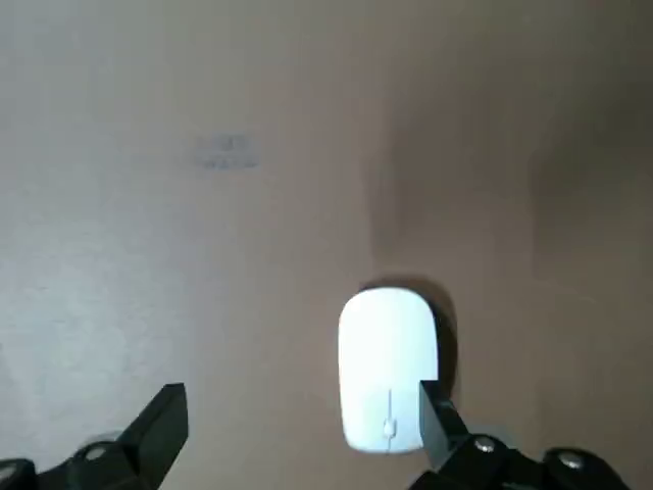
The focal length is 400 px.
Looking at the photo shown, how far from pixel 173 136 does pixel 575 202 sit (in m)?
0.24

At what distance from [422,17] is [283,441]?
279 mm

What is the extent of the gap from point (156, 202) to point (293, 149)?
89 mm

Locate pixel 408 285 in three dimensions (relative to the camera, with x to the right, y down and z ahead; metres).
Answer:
(0.050, 0.024, 0.247)

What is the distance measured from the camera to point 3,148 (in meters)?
0.23

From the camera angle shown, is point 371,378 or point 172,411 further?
point 371,378

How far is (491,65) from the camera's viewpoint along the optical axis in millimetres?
218

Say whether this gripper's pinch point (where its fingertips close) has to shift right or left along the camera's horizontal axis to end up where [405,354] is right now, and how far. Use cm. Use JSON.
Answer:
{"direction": "right", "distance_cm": 5.4}

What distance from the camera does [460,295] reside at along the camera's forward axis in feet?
0.81

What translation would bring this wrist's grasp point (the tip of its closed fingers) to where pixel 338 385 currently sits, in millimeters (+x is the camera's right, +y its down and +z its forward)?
(15, 38, 108)

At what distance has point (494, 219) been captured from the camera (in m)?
0.24

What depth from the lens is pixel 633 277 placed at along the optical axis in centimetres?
24.2

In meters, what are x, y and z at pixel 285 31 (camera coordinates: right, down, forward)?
(-0.023, -0.119, 0.216)

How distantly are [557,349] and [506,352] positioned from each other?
3.3 cm

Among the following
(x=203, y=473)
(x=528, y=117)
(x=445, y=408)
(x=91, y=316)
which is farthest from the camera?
(x=203, y=473)

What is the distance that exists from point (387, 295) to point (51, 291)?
0.701 feet

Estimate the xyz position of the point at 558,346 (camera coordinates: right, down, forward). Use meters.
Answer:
(0.149, 0.064, 0.253)

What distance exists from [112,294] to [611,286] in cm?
31.4

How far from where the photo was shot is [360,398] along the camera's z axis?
239 millimetres

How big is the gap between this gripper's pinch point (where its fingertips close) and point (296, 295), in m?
0.10

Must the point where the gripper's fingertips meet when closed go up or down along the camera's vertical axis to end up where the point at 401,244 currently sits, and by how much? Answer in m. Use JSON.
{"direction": "up", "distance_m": 0.056}

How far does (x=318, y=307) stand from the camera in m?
0.25

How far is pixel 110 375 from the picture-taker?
0.866 feet

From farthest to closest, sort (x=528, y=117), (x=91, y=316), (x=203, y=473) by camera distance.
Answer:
(x=203, y=473) → (x=91, y=316) → (x=528, y=117)

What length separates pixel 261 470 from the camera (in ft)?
0.91

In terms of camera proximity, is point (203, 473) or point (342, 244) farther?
point (203, 473)

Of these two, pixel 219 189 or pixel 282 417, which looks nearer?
pixel 219 189
